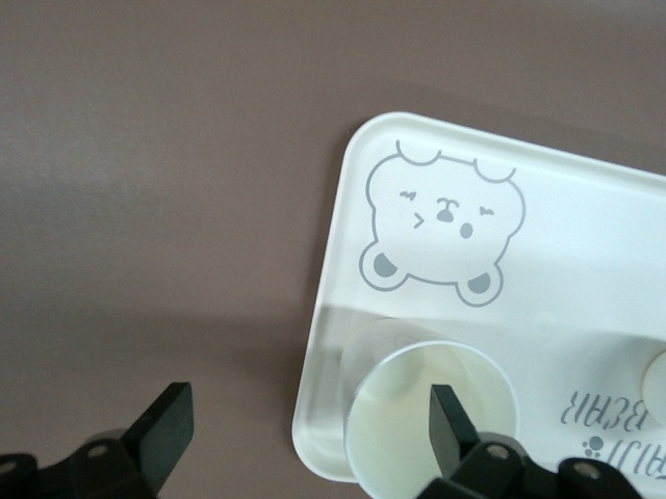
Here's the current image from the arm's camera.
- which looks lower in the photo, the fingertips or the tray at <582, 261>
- the fingertips
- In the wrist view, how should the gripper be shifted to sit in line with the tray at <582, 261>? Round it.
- right 17 cm, then up 5 cm
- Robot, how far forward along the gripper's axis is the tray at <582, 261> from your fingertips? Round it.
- 10 cm
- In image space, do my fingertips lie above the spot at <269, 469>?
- yes
